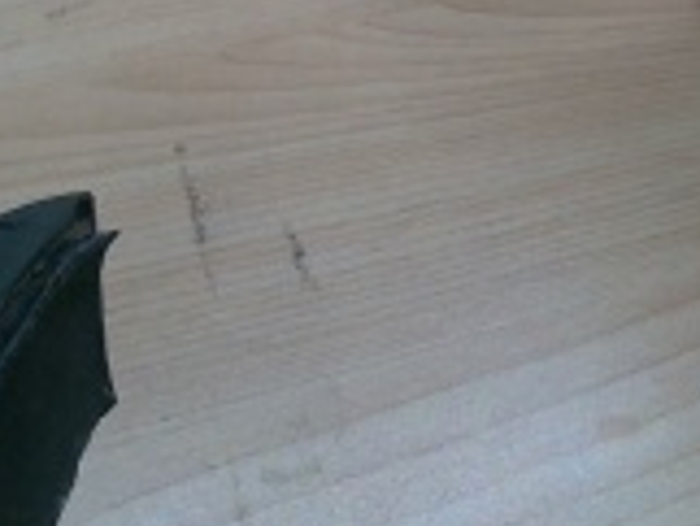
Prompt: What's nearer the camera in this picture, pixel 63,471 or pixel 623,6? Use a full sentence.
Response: Comparing pixel 63,471 with pixel 623,6, the nearer to the camera is pixel 63,471.

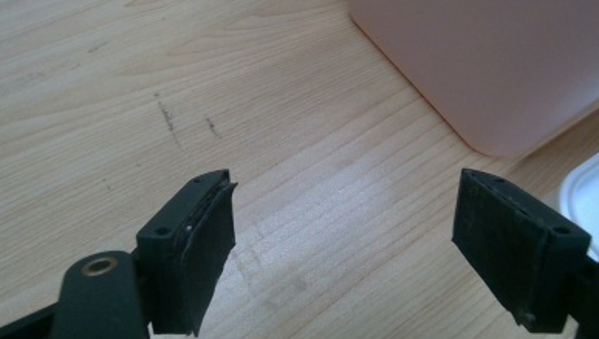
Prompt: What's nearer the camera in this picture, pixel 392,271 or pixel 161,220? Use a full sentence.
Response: Comparing pixel 392,271 with pixel 161,220, the nearer to the camera is pixel 161,220.

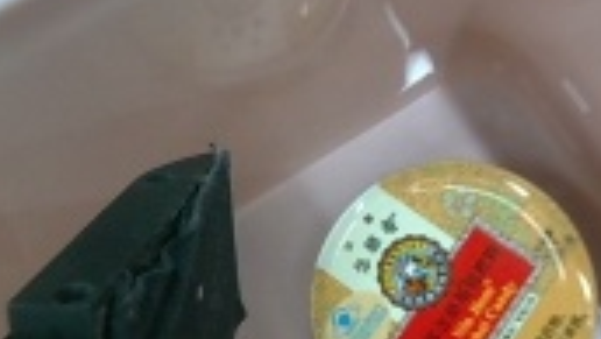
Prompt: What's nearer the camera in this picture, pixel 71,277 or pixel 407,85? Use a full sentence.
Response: Comparing pixel 71,277 with pixel 407,85, the nearer to the camera is pixel 71,277.

